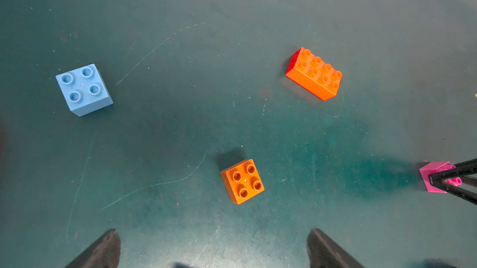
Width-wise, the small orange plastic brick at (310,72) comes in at 0.038 m.
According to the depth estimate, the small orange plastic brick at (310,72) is 0.230 m from the camera.
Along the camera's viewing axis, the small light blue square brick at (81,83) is 0.168 m out.
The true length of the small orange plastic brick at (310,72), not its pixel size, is 0.065 m.
